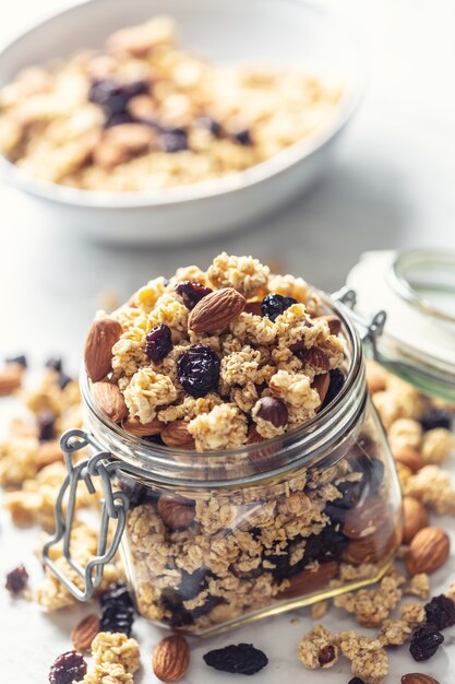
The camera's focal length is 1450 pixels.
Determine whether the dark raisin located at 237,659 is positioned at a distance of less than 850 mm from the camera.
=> yep
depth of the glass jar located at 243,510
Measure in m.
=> Roughly 0.484 m.
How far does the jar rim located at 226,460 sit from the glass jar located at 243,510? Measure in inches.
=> Estimated: 0.9 in.
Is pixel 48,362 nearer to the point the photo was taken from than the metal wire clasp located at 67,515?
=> nope
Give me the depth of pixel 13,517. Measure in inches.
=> That's 22.6 in.
